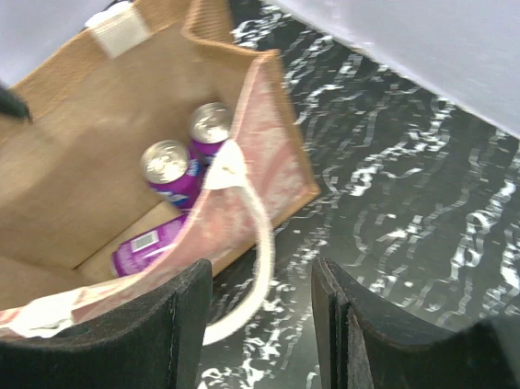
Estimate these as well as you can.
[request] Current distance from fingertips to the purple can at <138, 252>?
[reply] 32.2 cm
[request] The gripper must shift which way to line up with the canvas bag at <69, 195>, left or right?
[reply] left
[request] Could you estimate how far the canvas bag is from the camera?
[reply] 38.5 cm
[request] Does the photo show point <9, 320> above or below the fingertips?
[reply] below
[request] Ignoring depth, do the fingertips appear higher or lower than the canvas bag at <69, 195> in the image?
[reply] lower
